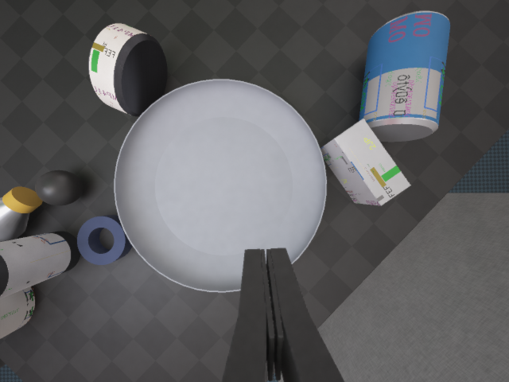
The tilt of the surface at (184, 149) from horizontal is 0 degrees.
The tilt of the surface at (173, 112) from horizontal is 31 degrees.
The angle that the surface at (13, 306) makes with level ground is 90 degrees.
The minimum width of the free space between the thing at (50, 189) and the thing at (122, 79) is 9.6 cm.
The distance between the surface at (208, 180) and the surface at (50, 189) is 17.3 cm.
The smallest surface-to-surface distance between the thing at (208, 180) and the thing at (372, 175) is 0.7 cm.
